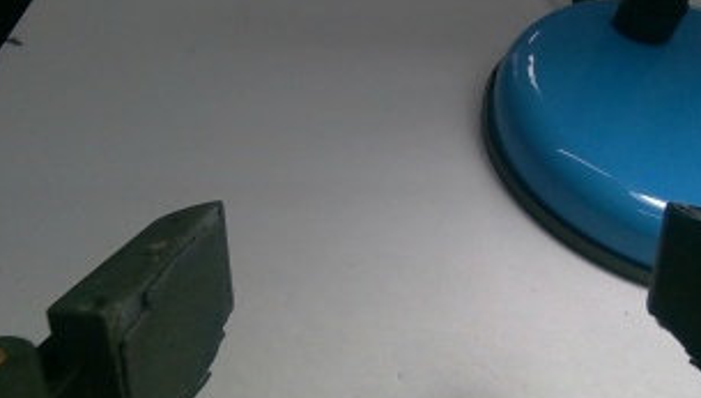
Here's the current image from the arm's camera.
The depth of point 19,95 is 206 mm.
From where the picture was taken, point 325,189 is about 173 mm away.
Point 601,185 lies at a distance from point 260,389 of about 115 mm.
